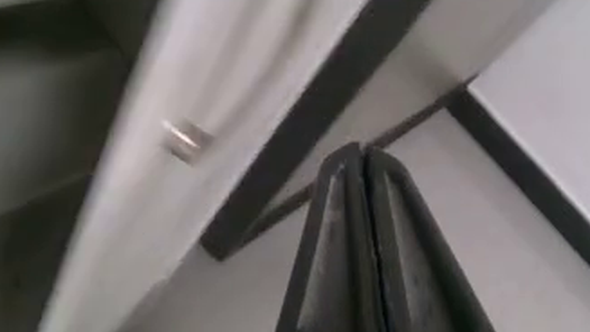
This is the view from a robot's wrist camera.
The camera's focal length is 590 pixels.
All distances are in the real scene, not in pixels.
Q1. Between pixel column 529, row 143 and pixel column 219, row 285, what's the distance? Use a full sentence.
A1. From pixel column 529, row 143 to pixel column 219, row 285 it is 791 millimetres.

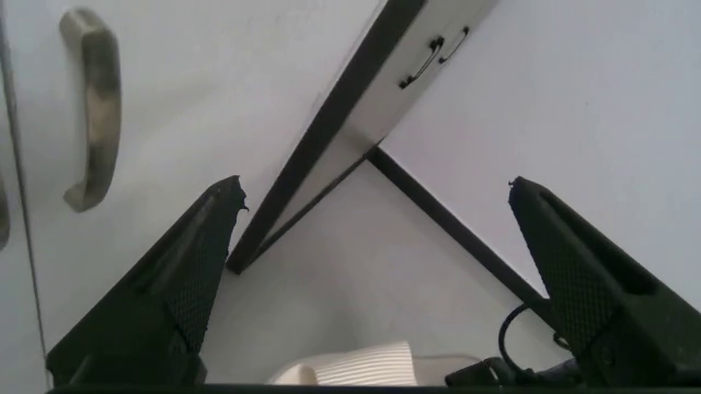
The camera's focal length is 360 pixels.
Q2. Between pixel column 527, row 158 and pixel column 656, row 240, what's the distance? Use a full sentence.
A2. From pixel column 527, row 158 to pixel column 656, row 240 it is 458 millimetres.

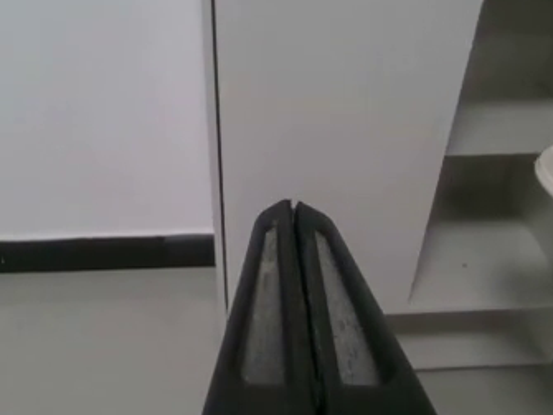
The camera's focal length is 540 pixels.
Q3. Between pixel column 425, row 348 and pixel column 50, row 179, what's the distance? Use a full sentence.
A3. From pixel column 425, row 348 to pixel column 50, row 179 it is 625 millimetres.

